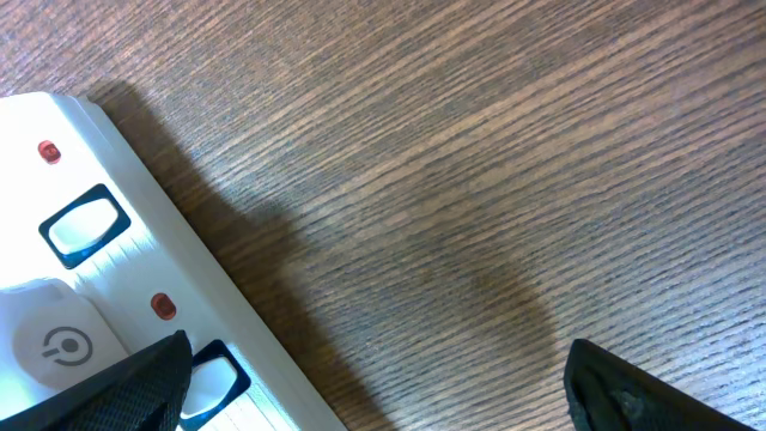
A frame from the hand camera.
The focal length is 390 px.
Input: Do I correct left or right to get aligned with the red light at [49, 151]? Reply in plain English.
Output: Left, that's it.
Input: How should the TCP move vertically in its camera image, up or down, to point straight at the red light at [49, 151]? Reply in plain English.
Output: I'd say up.
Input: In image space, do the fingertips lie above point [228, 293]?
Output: No.
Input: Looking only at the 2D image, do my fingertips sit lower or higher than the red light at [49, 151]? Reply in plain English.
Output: In the 2D image, the fingertips appear lower than the red light at [49, 151].
